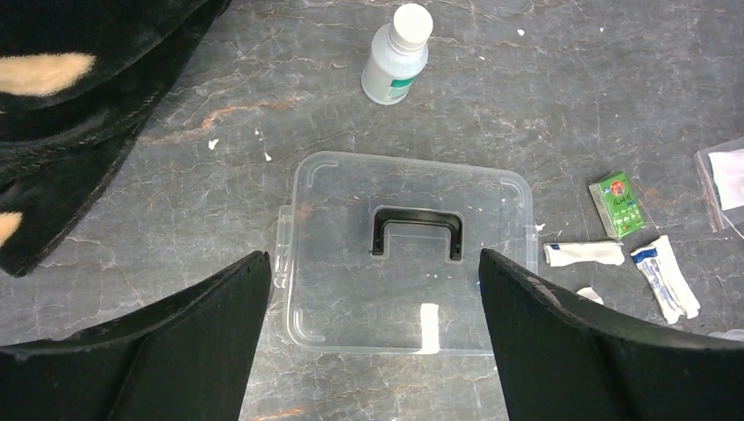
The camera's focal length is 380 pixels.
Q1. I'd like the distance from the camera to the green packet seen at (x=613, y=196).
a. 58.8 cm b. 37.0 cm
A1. b. 37.0 cm

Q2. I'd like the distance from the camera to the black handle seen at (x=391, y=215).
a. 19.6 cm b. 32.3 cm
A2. b. 32.3 cm

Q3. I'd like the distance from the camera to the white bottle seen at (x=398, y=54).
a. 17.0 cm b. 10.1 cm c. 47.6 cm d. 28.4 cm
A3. d. 28.4 cm

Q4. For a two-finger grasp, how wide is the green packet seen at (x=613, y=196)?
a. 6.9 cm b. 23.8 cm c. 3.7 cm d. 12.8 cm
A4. c. 3.7 cm

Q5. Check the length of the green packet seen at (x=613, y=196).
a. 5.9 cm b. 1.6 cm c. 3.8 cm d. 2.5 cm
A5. a. 5.9 cm

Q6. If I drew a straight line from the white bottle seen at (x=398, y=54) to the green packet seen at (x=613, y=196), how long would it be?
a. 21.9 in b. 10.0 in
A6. b. 10.0 in

